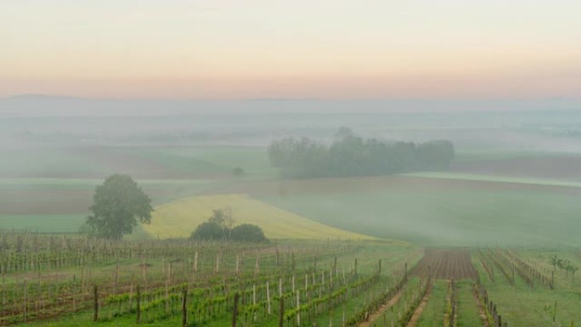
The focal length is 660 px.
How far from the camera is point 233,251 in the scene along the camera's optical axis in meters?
62.3

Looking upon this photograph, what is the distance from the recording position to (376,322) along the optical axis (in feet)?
105

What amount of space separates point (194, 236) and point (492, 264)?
3267 cm

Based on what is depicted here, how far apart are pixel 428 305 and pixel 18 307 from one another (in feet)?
71.0

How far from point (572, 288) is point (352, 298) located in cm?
1822

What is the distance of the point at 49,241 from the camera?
197 feet

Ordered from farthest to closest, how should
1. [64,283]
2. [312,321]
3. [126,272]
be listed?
[126,272]
[64,283]
[312,321]

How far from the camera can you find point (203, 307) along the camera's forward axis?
31562 mm

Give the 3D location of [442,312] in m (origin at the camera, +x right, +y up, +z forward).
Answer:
(8.06, -7.95, 35.31)

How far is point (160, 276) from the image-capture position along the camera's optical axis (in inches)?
1705

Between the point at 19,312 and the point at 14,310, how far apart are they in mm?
446

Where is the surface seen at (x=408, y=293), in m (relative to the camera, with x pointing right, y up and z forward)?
(7.46, -8.24, 42.12)

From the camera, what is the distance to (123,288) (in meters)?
37.6

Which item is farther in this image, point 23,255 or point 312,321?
point 23,255

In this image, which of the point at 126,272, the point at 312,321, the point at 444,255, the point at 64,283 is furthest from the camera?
the point at 444,255

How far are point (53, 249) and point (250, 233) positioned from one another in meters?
25.3

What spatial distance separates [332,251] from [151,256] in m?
19.7

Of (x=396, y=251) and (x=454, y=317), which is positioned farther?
(x=396, y=251)

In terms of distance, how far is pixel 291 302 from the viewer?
36281 millimetres

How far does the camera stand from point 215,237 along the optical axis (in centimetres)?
7506

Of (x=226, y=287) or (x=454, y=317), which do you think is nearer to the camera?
(x=454, y=317)

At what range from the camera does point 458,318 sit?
111 ft

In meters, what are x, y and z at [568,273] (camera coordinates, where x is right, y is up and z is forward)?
(23.27, -9.17, 55.56)
